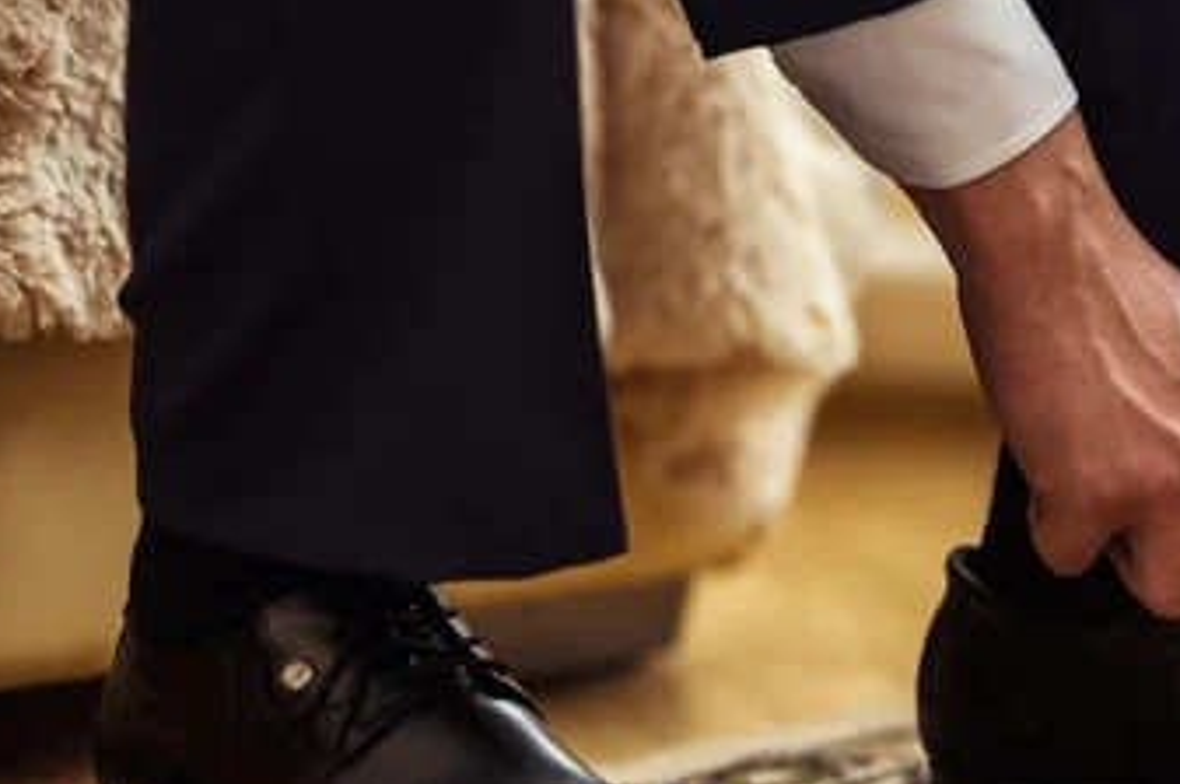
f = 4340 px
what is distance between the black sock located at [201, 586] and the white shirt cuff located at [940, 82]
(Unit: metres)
0.31m.
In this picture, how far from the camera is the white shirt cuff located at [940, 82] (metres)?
1.44m.
